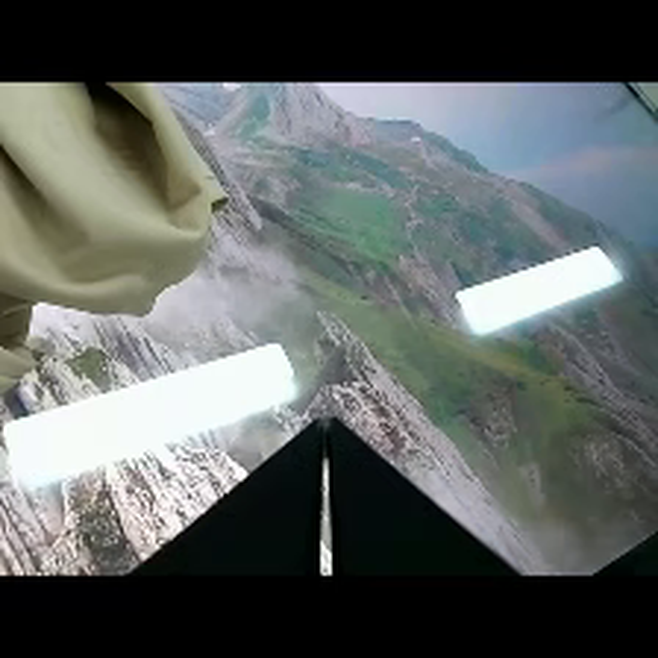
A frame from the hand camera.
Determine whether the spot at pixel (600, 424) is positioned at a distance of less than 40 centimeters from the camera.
no
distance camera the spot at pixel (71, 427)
51 centimeters
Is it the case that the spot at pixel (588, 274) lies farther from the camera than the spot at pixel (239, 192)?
yes
